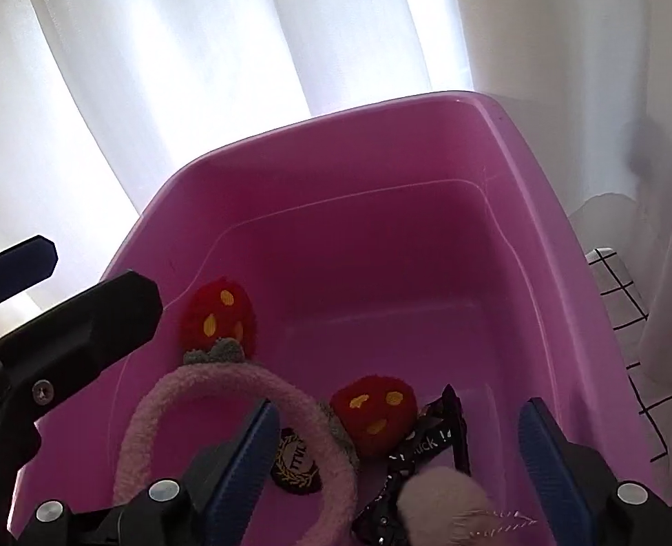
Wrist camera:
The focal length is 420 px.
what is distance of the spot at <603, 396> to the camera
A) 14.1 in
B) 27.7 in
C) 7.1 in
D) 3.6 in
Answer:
D
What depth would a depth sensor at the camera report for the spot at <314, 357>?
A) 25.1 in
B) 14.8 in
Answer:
B
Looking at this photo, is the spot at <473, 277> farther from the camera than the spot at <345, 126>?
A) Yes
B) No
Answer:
A
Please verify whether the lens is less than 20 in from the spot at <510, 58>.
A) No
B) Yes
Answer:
B
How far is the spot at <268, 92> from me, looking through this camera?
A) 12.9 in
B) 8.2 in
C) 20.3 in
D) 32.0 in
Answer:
A
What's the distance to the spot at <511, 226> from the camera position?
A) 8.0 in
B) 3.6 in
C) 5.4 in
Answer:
A
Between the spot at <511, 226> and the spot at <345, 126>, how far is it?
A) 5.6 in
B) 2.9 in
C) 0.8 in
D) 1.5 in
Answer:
A
